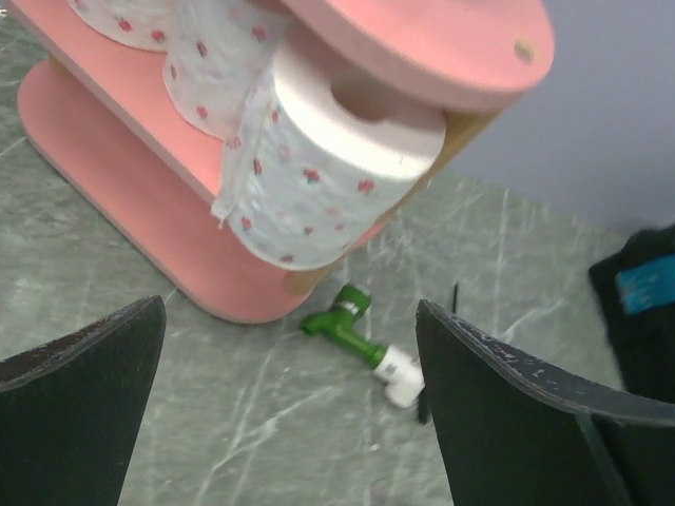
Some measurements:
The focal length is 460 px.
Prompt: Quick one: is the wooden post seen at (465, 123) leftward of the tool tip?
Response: no

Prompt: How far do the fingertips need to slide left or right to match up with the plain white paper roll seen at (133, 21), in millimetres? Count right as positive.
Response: -126

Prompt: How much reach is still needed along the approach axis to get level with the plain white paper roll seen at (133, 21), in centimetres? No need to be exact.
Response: 26

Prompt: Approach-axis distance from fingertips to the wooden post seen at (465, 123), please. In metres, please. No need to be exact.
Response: 0.15

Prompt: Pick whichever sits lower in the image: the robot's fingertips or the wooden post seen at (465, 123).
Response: the robot's fingertips

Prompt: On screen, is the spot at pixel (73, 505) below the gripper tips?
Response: yes

